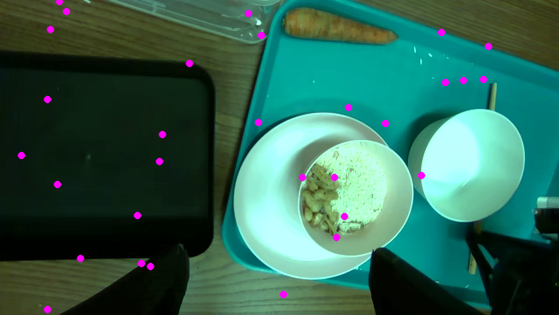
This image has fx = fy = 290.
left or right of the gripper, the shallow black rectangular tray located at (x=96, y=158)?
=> left
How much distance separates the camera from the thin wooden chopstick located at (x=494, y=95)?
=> 0.333 m
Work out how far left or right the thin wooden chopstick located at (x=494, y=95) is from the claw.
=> right by 0.253 m
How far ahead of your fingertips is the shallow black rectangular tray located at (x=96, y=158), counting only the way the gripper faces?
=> 0.190 m
